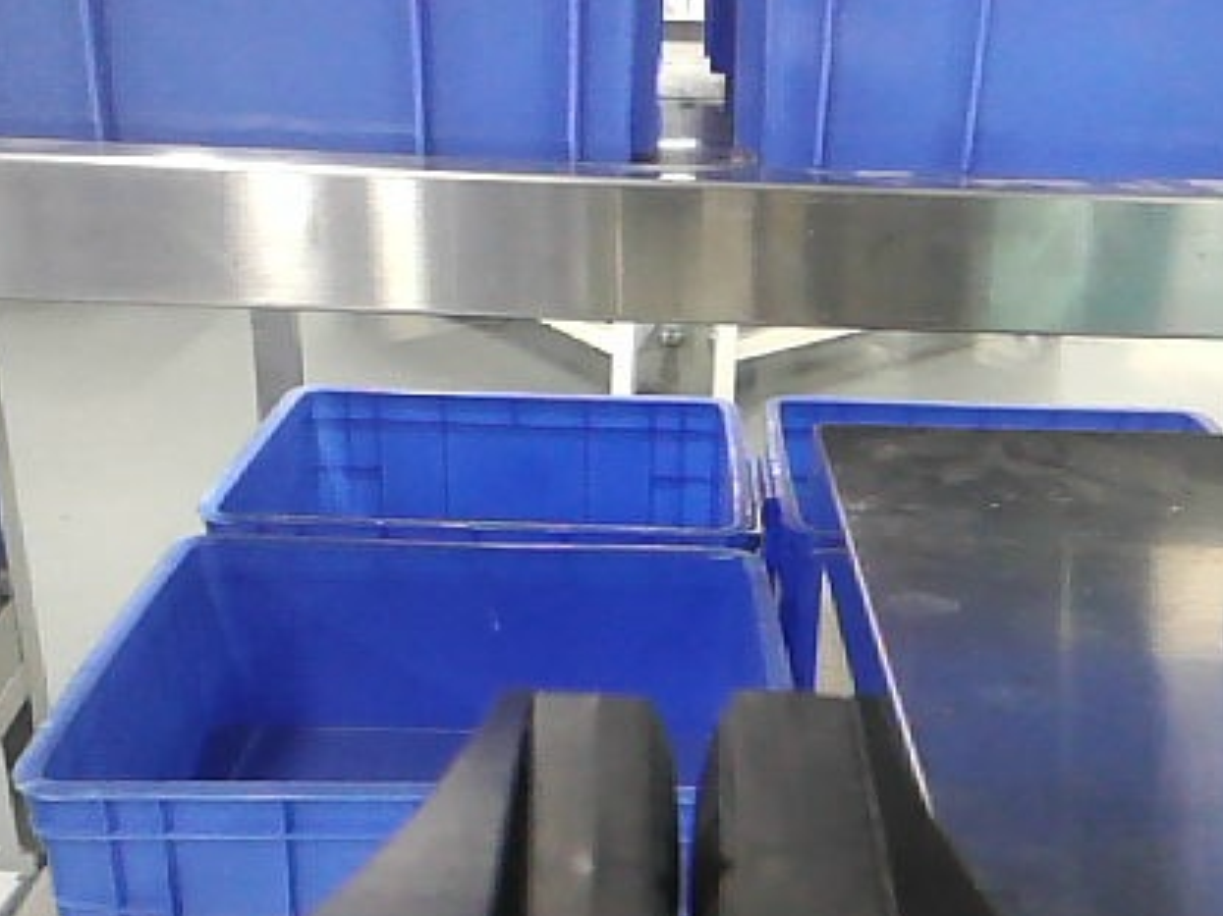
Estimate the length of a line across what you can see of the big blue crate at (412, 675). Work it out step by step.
Real size ≈ 47.9 cm
Edges: (43, 839), (693, 551)
Apparent size = √((693 − 43)² + (839 − 551)²) = 711 px
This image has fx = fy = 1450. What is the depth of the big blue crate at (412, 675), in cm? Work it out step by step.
Depth = focal length × real size / apparent size = 1450 × 47.9 / 711 = 97.7 cm
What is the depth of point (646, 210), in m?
0.595
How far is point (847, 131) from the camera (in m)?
0.644
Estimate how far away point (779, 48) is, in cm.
63.1
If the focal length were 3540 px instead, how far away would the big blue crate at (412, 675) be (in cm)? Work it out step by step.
Depth = focal length × real size / apparent size = 3540 × 47.9 / 711 = 238.5 cm
